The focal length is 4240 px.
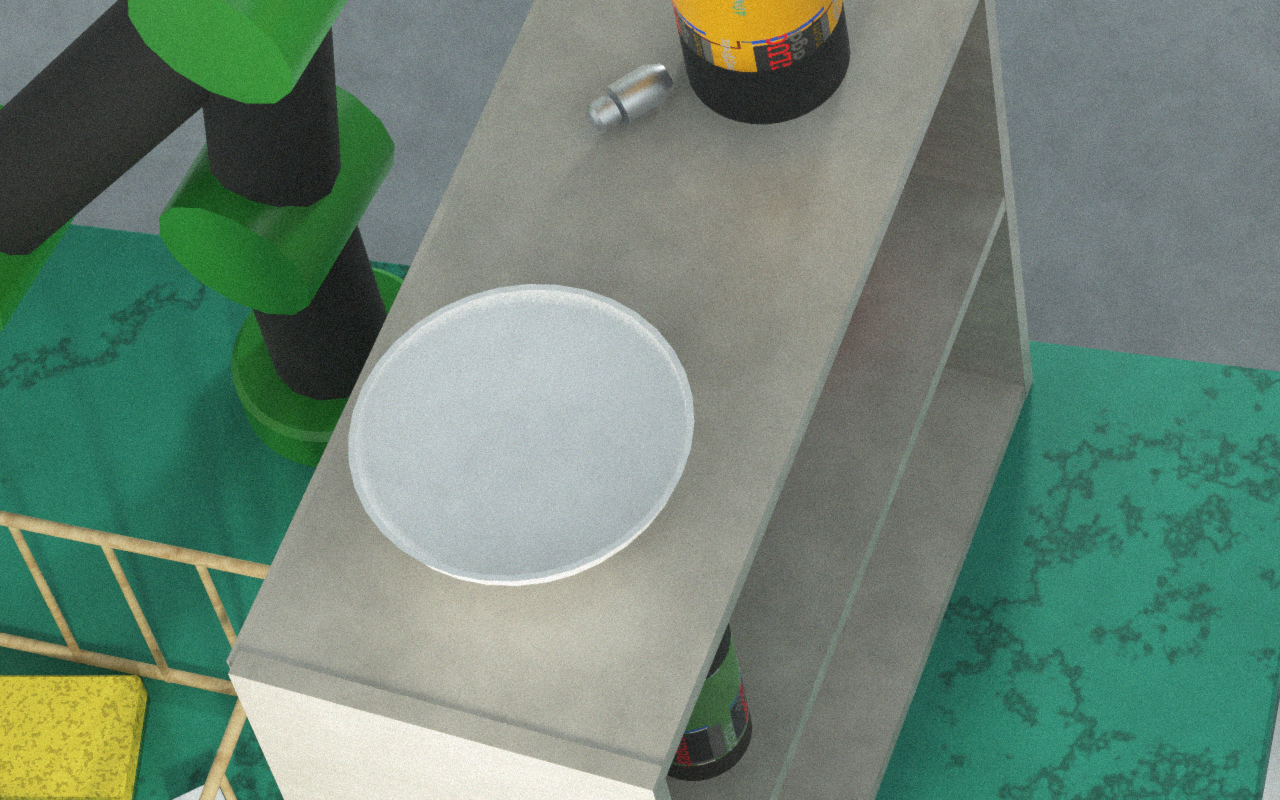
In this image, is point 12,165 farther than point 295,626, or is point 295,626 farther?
point 12,165

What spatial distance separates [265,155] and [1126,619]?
504mm

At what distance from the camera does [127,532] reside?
2290mm

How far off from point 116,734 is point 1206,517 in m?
0.58

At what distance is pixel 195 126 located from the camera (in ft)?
11.22

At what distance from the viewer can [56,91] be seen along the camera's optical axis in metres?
2.10

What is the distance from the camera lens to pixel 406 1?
3.46m

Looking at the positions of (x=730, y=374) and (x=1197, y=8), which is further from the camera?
(x=1197, y=8)

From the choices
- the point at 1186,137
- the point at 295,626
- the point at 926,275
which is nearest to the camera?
the point at 295,626

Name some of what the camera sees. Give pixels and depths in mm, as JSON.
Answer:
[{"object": "plug", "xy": [630, 97], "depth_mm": 1922}]

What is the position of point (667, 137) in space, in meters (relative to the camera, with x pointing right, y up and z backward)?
(0.013, 0.120, -1.930)

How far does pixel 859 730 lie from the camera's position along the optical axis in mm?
2153

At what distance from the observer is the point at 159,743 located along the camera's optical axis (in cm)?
221.7

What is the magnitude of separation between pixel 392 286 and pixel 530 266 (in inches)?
16.49

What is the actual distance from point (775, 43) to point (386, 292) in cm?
48.6

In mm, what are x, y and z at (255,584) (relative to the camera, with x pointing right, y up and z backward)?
(-205, -99, -2262)

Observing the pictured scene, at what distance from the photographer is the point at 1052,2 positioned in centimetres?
337.1

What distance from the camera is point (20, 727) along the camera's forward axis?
220.5cm
